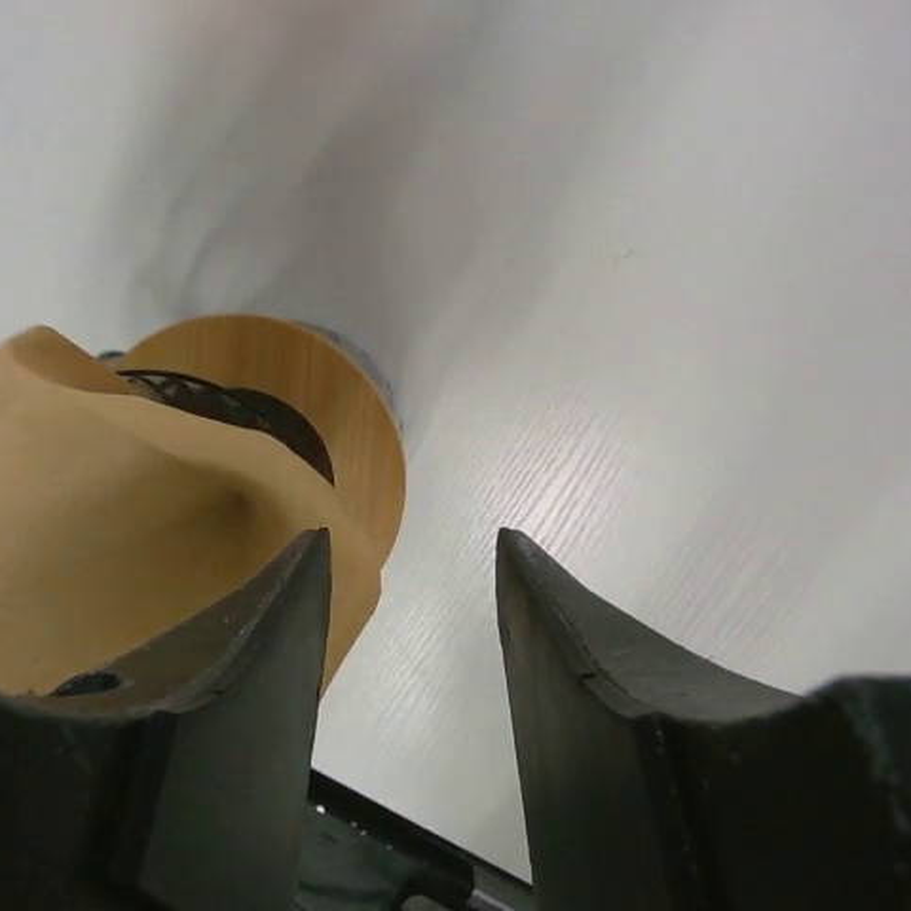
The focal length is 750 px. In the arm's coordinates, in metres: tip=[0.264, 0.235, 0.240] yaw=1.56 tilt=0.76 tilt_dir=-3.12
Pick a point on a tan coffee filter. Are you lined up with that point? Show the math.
Tan coffee filter: pixel (69, 513)
Spot straight below the gripper: (433, 438)
Offset right in the image ~ -0.076 m
Offset up in the image ~ 0.004 m
Image right, in the arm's axes = (cos(yaw), sin(yaw)) = (cos(1.56), sin(1.56)) = (0.011, 1.000)
Image up, in the arm's axes = (-sin(yaw), cos(yaw)) = (-1.000, 0.011)
Move = offset right * image right + offset up * image up = -0.076 * (0.011, 1.000) + 0.004 * (-1.000, 0.011) = (-0.005, -0.076) m
New position = tip + move = (0.264, 0.235) + (-0.005, -0.076) = (0.259, 0.159) m
Length of the move = sqrt((-0.005)**2 + (-0.076)**2) = 0.076 m
Lined up (within 0.02 m)? 0.076 >= 0.02, so no
